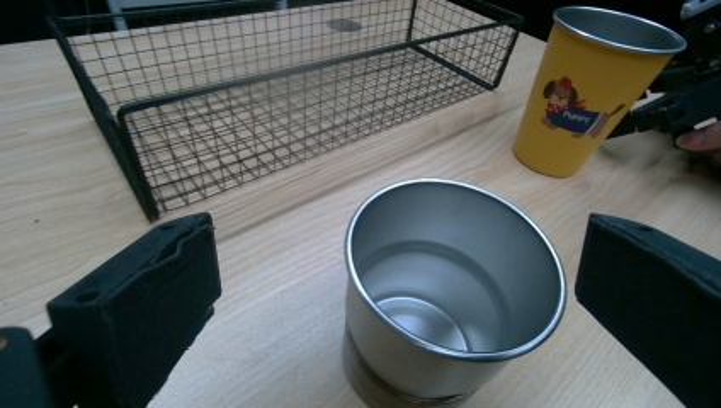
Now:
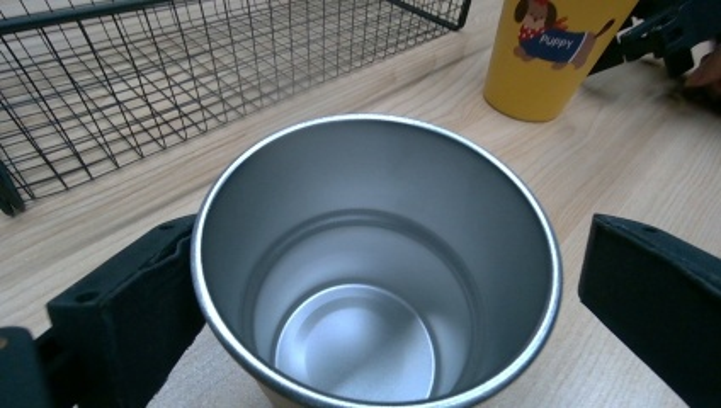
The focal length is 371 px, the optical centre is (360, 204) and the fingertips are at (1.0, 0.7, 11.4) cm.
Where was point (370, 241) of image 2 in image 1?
[429, 265]
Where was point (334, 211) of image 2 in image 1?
[409, 241]
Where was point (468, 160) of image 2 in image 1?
[508, 213]
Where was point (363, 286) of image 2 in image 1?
[418, 300]
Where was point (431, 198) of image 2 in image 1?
[478, 236]
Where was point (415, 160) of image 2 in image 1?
[470, 209]
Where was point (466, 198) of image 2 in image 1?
[504, 238]
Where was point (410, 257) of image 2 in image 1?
[457, 280]
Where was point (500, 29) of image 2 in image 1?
[530, 101]
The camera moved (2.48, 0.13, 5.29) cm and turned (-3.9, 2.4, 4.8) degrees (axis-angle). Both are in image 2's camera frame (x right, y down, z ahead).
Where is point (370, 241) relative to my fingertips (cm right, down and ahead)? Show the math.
In image 1: (429, 265)
Lens distortion: small
Without the rotation = (429, 265) rotated by (3.9, -2.4, -4.8) degrees = (416, 234)
Parallax in x = 416 - 370 = 46 px
Pixels from centre = 416 - 360 = 56 px
Depth = (focal length * move right - pixels from centre * move ahead) / parallax = (371 * 2.48 - 56 * 5.29) / 46 = (920.08 - 296.24) / 46 = 623.84 / 46 = 13.6 cm
Right of the camera = (x - centre x) * depth / focal length = (370 - 360) * 13.6 / 371 = 0.4 cm
Down from the camera = (y - centre y) * depth / focal length = (241 - 204) * 13.6 / 371 = 1.4 cm
Offset = (right, down, depth) - fingertips = (0.4, 1.4, 13.6) - (1.0, 0.7, 11.4) = (-0.6, 0.7, 2.2) cm
Is that point where the fingertips would close? no
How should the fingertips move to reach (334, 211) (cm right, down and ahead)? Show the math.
In image 1: (409, 241)
Lens distortion: small
Without the rotation = (409, 241) rotated by (3.9, -2.4, -4.8) degrees = (395, 212)
Parallax in x = 395 - 334 = 61 px
Pixels from centre = 395 - 360 = 35 px
Depth = (focal length * move right - pixels from centre * move ahead) / parallax = (371 * 2.48 - 35 * 5.29) / 61 = (920.08 - 185.15) / 61 = 734.93 / 61 = 12.0 cm
Right of the camera = (x - centre x) * depth / focal length = (334 - 360) * 12.0 / 371 = -0.8 cm
Down from the camera = (y - centre y) * depth / focal length = (211 - 204) * 12.0 / 371 = 0.2 cm
Offset = (right, down, depth) - fingertips = (-0.8, 0.2, 12.0) - (1.0, 0.7, 11.4) = (-1.8, -0.5, 0.6) cm
Is that point where the fingertips would close? maybe
